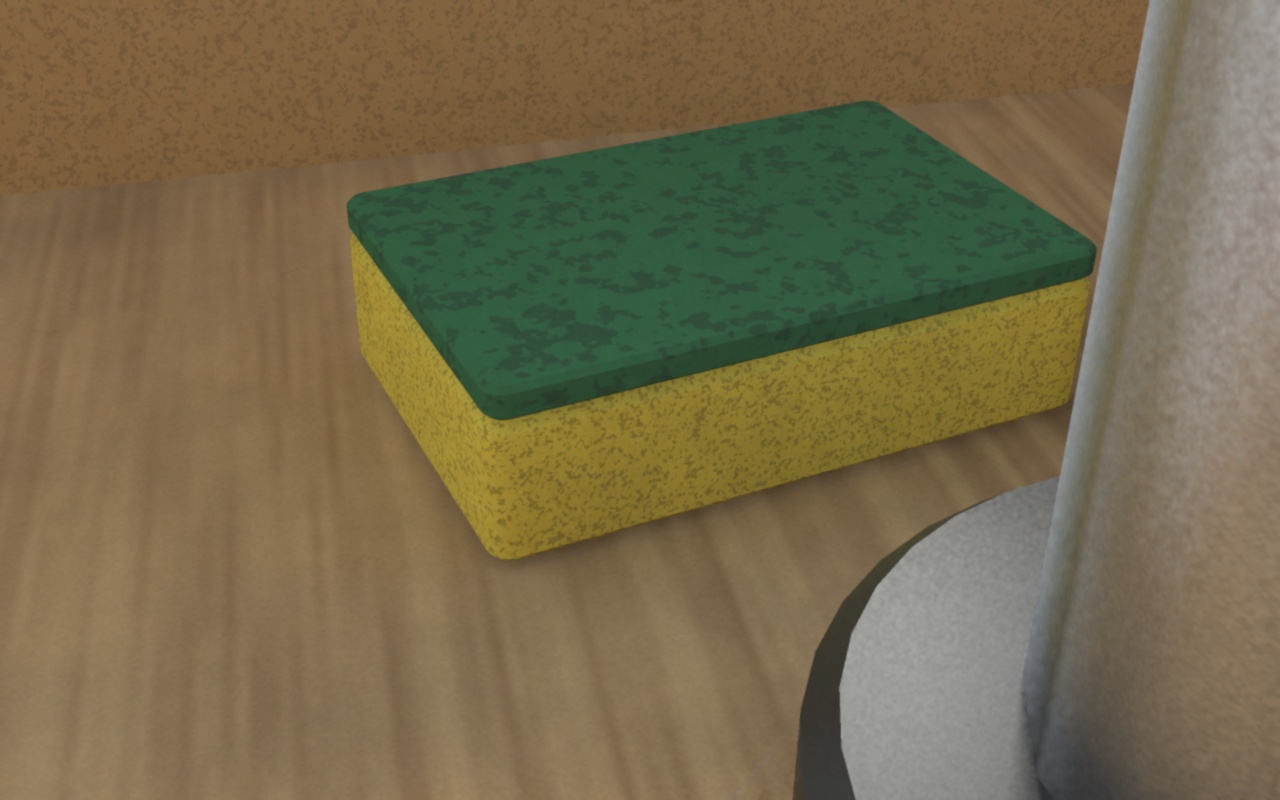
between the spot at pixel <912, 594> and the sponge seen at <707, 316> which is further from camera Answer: sponge seen at <707, 316>
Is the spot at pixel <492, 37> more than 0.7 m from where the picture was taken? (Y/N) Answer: N
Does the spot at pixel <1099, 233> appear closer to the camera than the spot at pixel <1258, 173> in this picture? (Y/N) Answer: N
